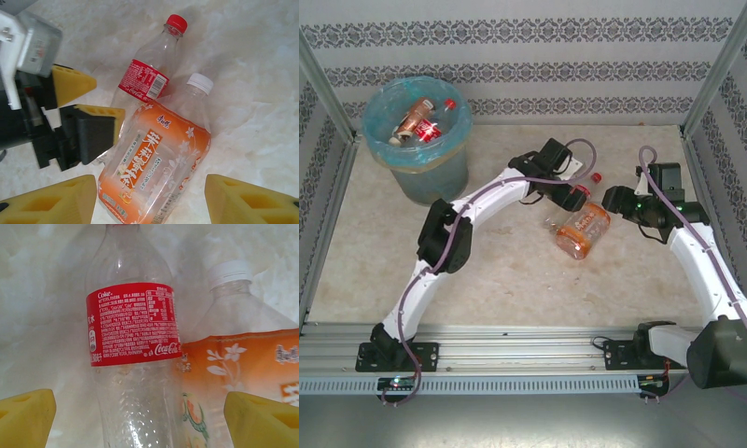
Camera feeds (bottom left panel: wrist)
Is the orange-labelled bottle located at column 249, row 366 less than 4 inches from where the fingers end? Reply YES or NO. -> YES
